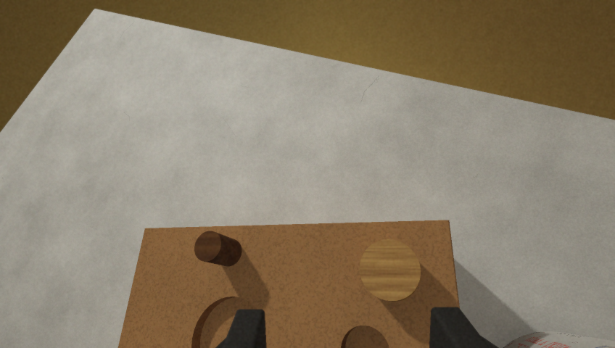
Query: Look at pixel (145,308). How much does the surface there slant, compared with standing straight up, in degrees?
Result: 90 degrees
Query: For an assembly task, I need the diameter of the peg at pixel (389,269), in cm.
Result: 2.3 centimetres
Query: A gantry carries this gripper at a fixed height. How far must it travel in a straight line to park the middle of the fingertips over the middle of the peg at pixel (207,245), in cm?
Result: 7.5 centimetres
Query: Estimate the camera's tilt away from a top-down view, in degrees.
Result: 28 degrees
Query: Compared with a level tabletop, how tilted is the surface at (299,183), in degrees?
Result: 0 degrees
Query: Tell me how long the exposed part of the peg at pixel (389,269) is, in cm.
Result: 1.4 centimetres
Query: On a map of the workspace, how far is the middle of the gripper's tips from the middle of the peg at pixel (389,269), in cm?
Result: 2.6 centimetres
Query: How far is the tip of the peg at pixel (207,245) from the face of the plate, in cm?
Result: 2.0 centimetres
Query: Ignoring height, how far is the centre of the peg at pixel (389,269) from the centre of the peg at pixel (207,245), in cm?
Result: 8.1 centimetres
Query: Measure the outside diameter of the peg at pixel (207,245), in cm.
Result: 1.4 centimetres
